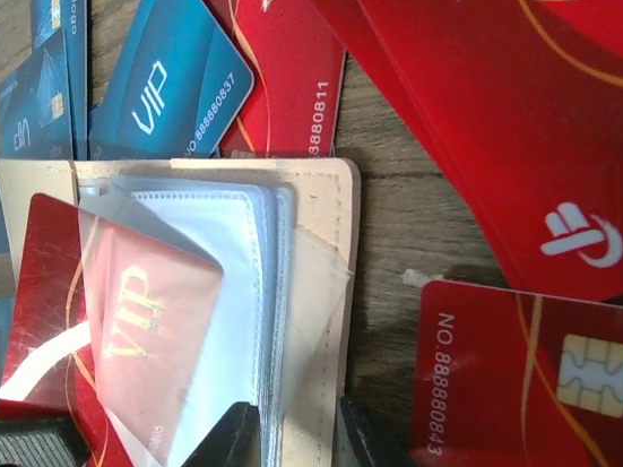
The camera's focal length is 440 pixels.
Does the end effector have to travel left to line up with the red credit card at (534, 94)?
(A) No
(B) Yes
(A) No

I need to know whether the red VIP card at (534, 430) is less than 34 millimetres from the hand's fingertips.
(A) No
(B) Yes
(A) No

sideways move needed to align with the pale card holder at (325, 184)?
right 5 millimetres

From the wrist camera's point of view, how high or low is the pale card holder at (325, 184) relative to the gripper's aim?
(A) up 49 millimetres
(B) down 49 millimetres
(A) up 49 millimetres

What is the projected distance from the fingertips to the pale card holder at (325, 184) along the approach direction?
18 millimetres

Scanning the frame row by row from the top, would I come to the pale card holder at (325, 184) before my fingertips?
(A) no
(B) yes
(B) yes

